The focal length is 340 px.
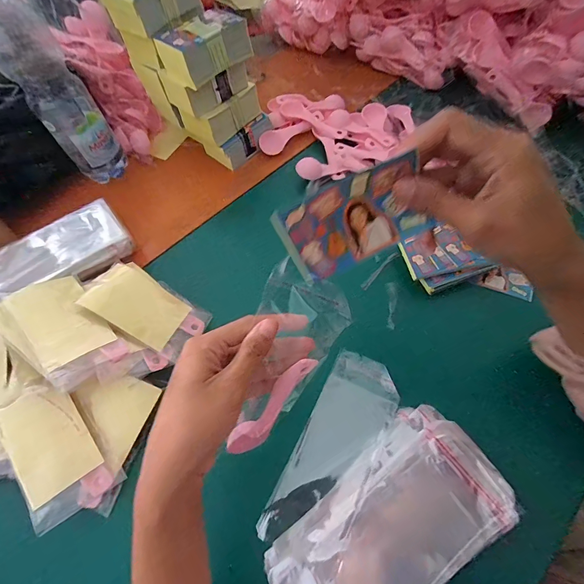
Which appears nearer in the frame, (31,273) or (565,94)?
(31,273)

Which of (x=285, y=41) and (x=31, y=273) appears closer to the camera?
(x=31, y=273)

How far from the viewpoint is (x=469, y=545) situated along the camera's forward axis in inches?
10.21

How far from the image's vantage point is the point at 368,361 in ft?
1.127

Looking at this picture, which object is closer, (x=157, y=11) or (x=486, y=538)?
(x=486, y=538)

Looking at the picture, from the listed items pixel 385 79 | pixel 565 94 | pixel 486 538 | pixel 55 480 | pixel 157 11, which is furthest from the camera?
pixel 385 79

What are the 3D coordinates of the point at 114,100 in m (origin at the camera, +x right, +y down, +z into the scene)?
(-0.257, -0.278, 0.486)

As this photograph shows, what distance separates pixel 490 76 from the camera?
0.486 m

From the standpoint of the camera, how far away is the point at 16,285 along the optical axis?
1.234 ft

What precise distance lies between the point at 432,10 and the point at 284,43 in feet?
0.895

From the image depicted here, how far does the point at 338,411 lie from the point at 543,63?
0.509 metres

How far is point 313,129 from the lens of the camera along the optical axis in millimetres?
508

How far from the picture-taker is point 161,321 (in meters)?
0.349

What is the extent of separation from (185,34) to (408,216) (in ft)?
1.148

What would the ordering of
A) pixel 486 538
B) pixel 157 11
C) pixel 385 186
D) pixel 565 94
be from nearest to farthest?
1. pixel 385 186
2. pixel 486 538
3. pixel 157 11
4. pixel 565 94

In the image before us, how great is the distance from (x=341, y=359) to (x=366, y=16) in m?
0.561

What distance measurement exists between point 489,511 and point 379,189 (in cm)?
26.3

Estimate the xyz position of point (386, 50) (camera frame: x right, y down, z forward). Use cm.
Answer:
(15.7, -40.1, 55.7)

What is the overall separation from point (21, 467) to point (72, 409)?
55mm

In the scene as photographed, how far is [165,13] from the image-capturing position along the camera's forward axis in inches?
15.32

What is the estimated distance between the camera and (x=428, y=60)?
528 millimetres

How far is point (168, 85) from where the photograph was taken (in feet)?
1.408

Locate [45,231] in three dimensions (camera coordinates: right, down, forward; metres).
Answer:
(-0.298, -0.073, 0.404)
